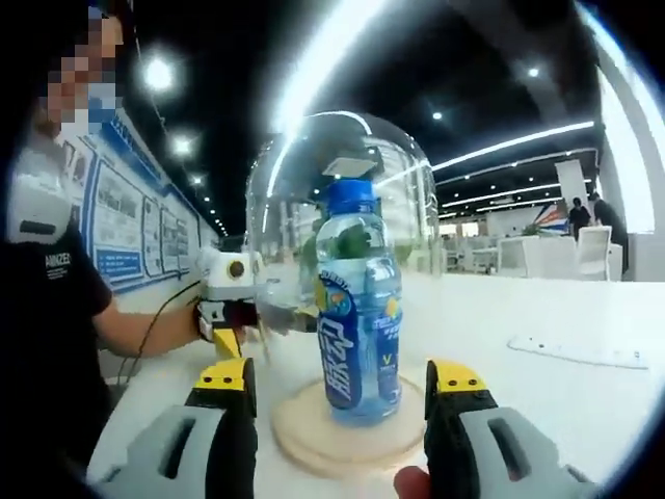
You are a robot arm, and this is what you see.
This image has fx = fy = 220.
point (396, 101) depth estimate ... 2.3 m
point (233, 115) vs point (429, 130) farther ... Point (429, 130)
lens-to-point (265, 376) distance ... 0.3 m
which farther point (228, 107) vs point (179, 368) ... Point (228, 107)
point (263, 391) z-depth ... 0.2 m
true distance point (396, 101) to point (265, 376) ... 3.1 m
